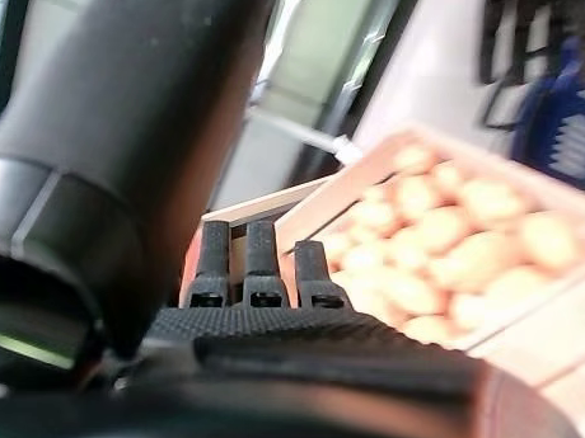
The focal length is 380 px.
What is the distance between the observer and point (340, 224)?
0.767m

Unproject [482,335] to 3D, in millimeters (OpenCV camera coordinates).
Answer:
(156, 98, 363)

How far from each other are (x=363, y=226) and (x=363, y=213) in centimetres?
2.2

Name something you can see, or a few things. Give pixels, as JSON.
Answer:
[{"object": "potatoes", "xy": [452, 250]}]

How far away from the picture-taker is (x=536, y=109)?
64.6 centimetres

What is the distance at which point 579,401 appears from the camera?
392mm

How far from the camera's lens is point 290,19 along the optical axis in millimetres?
2165

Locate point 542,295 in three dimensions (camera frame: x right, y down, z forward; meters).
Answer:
(0.197, 0.061, 0.354)

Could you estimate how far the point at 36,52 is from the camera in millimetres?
2063

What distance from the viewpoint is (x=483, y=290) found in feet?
1.475

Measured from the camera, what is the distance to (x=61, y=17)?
2.021 metres

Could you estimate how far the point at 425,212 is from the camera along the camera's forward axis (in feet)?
1.965
